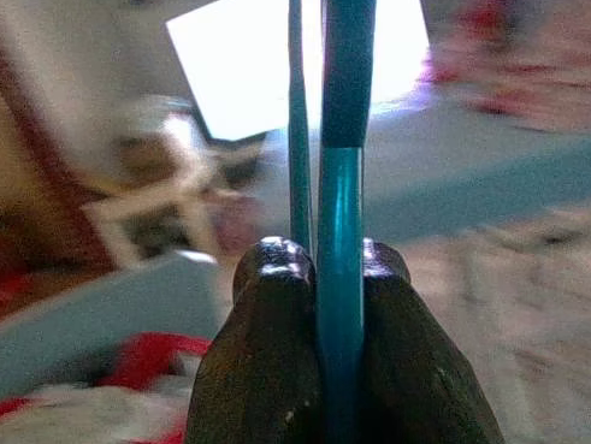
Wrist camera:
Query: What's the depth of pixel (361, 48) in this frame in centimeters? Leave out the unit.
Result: 6.6
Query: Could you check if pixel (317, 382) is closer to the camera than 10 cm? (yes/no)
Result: yes
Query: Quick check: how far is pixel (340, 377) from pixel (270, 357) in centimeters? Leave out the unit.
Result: 1.0
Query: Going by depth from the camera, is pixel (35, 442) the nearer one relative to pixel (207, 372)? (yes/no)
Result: no
